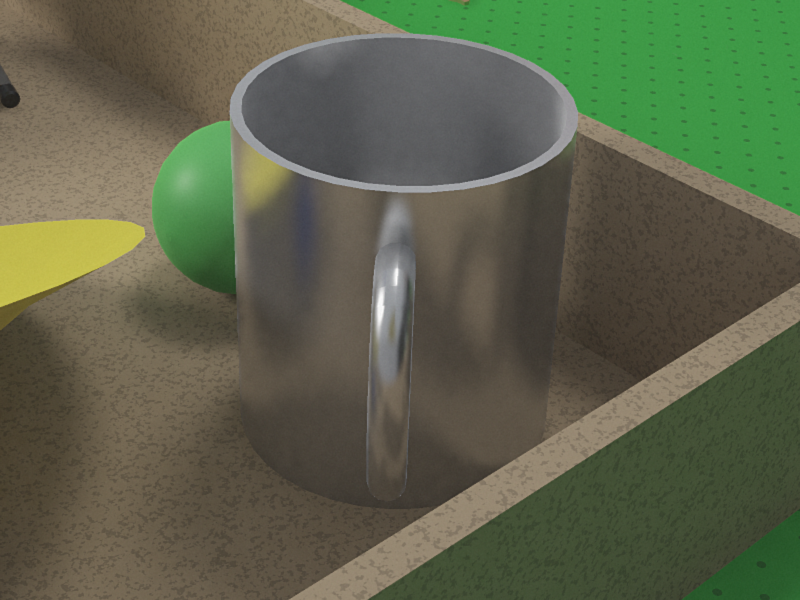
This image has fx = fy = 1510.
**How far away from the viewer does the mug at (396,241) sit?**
~36.6 cm

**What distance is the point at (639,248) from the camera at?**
~44.7 cm

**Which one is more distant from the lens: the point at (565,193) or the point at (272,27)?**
The point at (272,27)

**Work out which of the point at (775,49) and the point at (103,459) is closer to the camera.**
The point at (103,459)

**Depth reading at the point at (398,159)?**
~45.4 cm

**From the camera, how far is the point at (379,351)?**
~34.7 cm

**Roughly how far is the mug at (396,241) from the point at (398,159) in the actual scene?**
~9.2 cm

